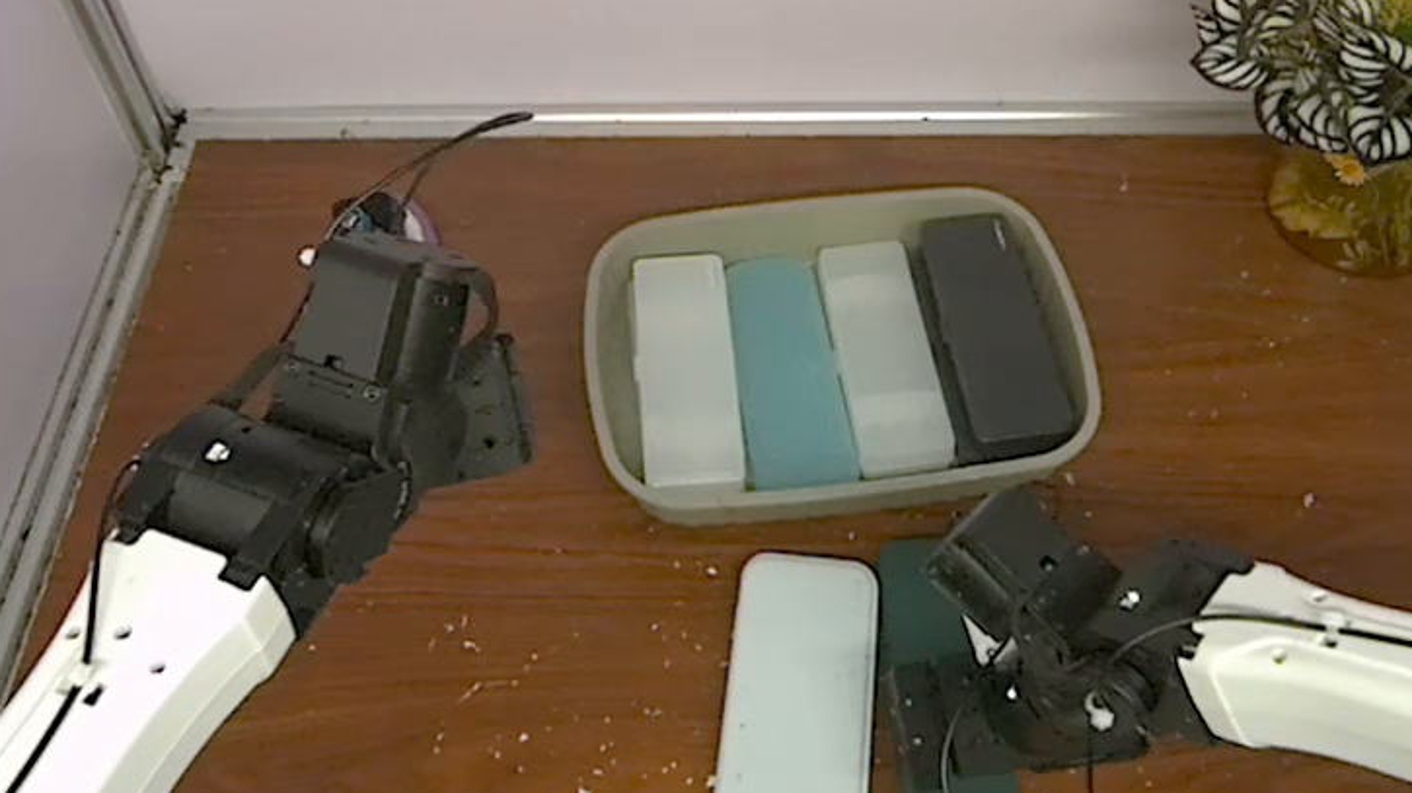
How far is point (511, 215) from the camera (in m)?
1.16
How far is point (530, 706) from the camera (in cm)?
91.1
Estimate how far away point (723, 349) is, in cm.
102.1
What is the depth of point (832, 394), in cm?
103.9
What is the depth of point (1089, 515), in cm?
98.8
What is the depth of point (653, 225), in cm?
109.0
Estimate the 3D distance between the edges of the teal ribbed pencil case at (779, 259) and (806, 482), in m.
0.18
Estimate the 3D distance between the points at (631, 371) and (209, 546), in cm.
52.5
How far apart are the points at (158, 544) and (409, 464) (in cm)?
11.8
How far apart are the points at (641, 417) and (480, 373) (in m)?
0.31
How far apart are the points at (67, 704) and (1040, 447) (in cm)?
65.6
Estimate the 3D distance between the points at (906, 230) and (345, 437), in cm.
61.7
